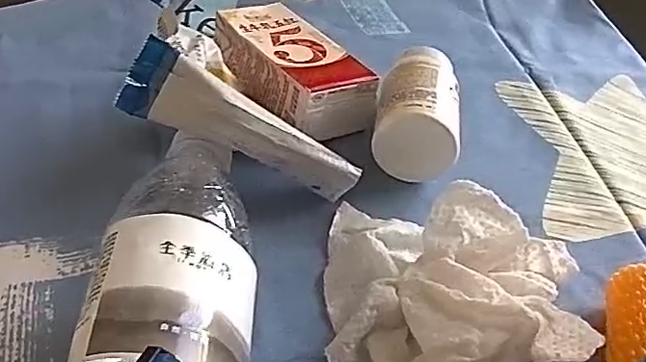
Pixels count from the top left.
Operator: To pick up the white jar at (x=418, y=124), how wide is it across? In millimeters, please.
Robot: About 45 mm.
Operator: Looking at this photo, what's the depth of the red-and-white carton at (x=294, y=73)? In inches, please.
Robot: I'd estimate 12.5 in.
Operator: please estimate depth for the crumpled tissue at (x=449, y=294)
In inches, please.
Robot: Roughly 9.5 in from the viewpoint.
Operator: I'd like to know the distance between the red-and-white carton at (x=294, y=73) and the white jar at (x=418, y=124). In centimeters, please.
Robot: Roughly 7.5 cm.
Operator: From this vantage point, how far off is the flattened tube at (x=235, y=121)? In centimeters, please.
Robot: Depth: 27.3 cm.
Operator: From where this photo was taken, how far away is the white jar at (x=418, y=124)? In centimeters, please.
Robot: It's 30.8 cm away.
